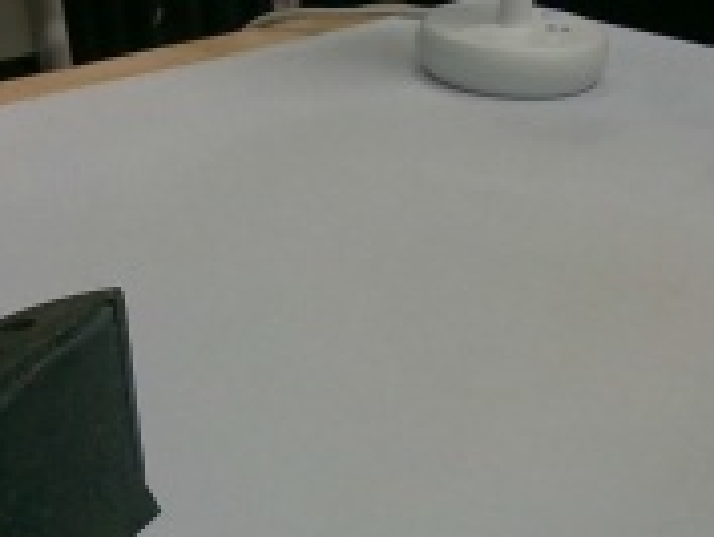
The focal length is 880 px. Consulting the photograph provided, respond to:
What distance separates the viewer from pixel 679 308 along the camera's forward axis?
0.988 feet

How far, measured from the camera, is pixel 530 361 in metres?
0.275

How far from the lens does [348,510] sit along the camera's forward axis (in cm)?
21.9

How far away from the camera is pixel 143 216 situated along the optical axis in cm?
36.7

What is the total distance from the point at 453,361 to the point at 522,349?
24 millimetres

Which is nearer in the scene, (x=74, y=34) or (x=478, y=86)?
(x=478, y=86)

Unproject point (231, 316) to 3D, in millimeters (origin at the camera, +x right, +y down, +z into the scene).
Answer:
(-40, 16, 300)

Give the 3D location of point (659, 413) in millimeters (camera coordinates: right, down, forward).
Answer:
(90, 43, 249)

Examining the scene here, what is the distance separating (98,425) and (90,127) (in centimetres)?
38.8

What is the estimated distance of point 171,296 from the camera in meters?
0.312

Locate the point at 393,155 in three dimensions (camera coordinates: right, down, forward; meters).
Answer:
(0.019, -0.054, 0.428)

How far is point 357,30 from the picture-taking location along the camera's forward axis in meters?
0.638

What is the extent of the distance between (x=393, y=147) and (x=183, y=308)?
168 millimetres

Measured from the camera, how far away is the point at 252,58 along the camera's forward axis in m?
0.564

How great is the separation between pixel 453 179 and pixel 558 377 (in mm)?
155

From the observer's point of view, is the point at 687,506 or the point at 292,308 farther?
the point at 292,308

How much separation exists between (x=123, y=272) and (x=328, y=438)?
12.1 centimetres

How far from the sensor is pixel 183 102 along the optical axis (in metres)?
0.490

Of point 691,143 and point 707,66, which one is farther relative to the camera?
point 707,66

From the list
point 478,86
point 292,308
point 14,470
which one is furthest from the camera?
point 478,86

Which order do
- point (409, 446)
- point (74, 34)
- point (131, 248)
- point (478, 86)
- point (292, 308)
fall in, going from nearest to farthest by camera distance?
1. point (409, 446)
2. point (292, 308)
3. point (131, 248)
4. point (478, 86)
5. point (74, 34)

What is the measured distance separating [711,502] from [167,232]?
0.748 feet

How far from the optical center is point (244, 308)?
305mm
